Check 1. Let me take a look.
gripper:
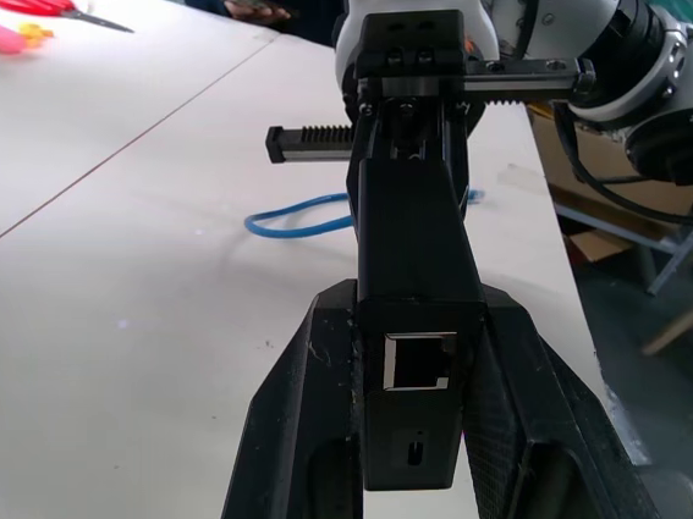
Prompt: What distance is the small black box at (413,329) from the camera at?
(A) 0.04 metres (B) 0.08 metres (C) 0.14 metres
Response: B

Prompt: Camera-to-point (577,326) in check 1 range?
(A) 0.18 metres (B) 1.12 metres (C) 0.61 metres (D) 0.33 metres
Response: D

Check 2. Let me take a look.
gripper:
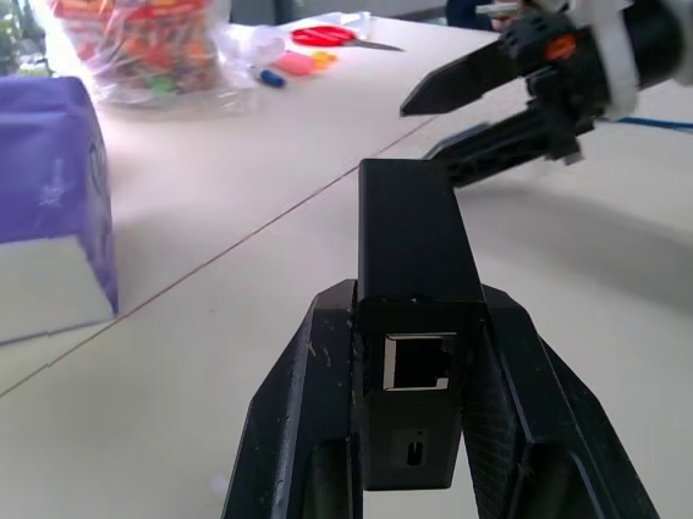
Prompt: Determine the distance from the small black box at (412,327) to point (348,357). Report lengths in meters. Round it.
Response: 0.01 metres

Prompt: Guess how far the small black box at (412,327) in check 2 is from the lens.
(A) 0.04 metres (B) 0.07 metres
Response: B

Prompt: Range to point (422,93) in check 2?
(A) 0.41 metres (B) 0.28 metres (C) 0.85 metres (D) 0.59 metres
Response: B

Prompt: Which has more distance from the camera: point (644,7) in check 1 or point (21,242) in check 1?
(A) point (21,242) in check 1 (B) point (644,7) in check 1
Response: A

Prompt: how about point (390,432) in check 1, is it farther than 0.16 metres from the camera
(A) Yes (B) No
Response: B

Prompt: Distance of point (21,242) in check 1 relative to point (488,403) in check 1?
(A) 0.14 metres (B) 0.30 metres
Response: B

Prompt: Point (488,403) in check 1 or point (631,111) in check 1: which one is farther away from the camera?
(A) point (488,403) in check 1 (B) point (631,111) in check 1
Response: B

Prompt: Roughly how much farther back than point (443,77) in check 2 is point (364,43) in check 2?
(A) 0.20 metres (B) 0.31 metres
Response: B

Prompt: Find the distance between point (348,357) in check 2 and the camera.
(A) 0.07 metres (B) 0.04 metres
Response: A

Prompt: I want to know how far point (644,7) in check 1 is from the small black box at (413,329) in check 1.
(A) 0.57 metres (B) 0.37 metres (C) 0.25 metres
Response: C

